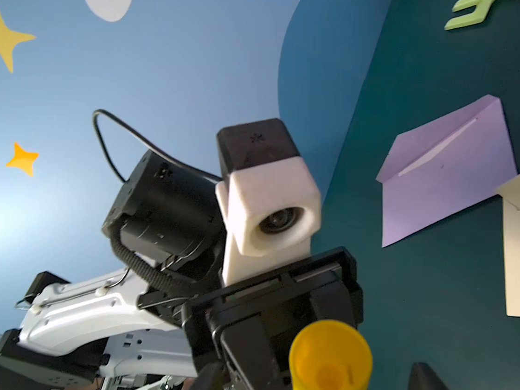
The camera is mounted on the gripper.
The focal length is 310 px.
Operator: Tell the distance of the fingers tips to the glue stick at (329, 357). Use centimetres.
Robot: Roughly 0.8 cm.
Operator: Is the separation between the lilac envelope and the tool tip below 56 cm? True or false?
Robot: True.
